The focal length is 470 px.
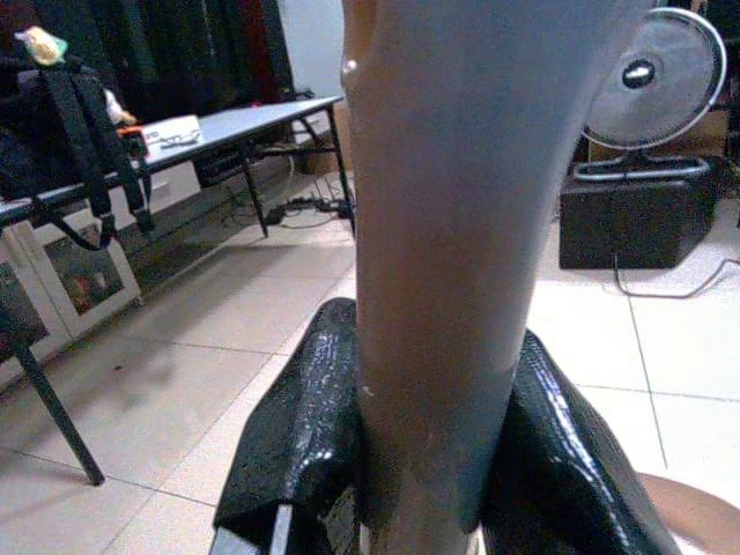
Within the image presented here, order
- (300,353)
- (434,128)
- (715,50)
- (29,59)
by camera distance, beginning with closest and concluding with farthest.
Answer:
(434,128) < (300,353) < (29,59) < (715,50)

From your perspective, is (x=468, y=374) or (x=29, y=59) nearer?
(x=468, y=374)

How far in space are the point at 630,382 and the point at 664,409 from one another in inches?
3.79

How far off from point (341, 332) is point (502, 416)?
0.025 meters

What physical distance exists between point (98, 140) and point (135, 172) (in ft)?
0.394

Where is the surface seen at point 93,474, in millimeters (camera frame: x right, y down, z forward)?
(-635, 448, 1076)

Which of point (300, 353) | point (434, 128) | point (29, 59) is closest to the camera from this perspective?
point (434, 128)

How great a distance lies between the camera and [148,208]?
1.045 m

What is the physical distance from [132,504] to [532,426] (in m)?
1.209

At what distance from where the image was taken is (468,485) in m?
0.064

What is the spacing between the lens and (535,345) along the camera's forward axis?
0.072 m

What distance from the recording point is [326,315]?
0.252ft

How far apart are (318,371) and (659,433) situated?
1.116 m

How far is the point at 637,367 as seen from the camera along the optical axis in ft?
3.686

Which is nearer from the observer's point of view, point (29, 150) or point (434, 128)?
point (434, 128)

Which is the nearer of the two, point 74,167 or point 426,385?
point 426,385

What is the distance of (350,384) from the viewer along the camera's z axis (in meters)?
0.062

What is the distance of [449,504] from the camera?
2.54 inches

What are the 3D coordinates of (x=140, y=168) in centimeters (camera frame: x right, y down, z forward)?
(-52.9, -25.1, 107.9)

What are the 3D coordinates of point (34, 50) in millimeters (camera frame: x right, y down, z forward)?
(-626, -423, 878)

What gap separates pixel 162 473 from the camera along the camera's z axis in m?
1.092

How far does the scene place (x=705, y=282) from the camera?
1369 mm

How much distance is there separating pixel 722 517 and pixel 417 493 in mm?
606
